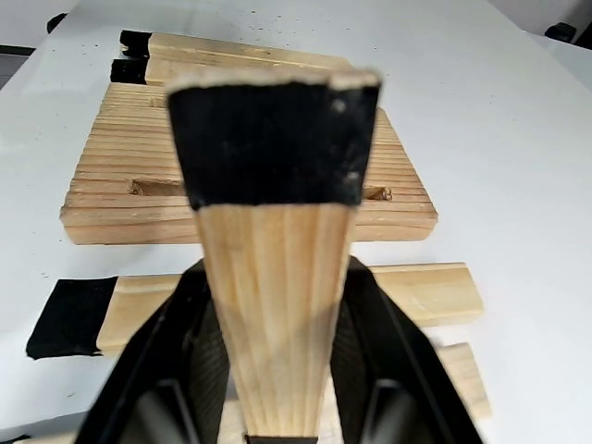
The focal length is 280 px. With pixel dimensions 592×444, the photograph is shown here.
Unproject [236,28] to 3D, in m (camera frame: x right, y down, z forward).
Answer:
(-0.062, -0.242, 0.325)

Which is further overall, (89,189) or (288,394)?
(89,189)

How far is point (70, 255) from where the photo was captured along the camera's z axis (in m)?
0.152

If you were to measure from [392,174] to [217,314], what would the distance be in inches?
6.60

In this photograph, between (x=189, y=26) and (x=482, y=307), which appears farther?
(x=189, y=26)

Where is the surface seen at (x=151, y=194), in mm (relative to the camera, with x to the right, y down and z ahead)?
(-84, -26, 170)

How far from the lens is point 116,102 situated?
203 millimetres

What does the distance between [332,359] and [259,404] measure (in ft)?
0.084

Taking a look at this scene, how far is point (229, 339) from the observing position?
0.224ft

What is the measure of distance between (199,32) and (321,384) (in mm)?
363

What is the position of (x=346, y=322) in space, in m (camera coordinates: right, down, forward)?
(0.013, 0.020, 0.066)

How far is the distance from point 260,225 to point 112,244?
14.3 centimetres

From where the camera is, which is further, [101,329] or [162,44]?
[162,44]

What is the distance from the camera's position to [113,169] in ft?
0.541

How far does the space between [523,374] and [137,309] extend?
0.202m

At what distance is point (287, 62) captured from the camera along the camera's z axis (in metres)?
0.271

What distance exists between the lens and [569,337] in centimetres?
16.8

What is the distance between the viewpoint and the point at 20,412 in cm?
11.2

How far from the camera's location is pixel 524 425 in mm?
137

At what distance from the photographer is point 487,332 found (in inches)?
6.37

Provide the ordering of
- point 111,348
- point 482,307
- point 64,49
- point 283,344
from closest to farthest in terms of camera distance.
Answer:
point 283,344
point 111,348
point 482,307
point 64,49

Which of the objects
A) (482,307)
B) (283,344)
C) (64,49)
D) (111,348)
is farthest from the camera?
(64,49)

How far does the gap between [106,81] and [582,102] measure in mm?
547
